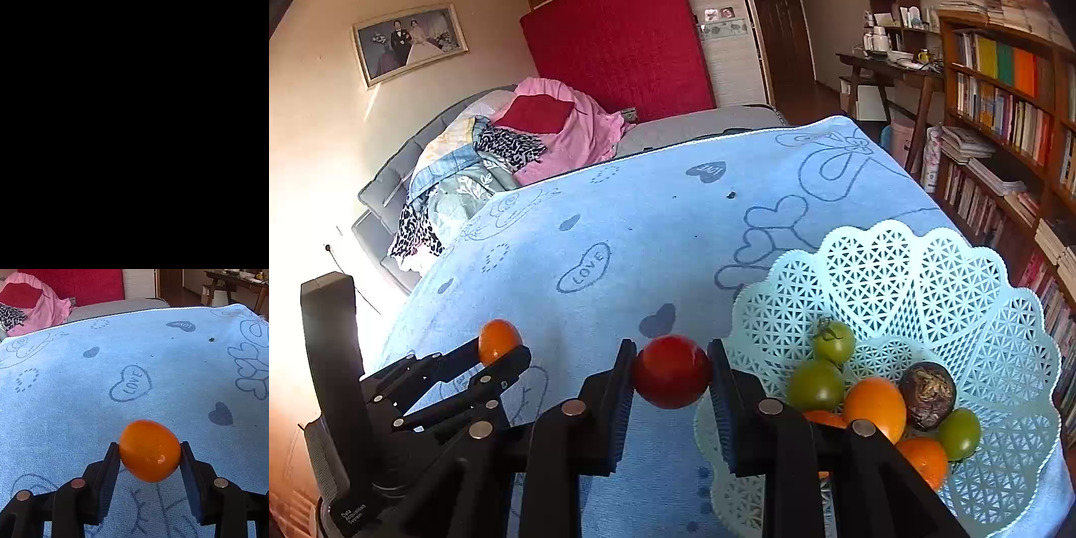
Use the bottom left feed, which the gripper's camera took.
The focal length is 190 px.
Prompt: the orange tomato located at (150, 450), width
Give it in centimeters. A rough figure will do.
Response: I'd put it at 4 cm.

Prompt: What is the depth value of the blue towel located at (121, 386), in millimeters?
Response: Around 258 mm.

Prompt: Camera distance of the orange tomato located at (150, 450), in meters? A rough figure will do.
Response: 0.10 m or so.

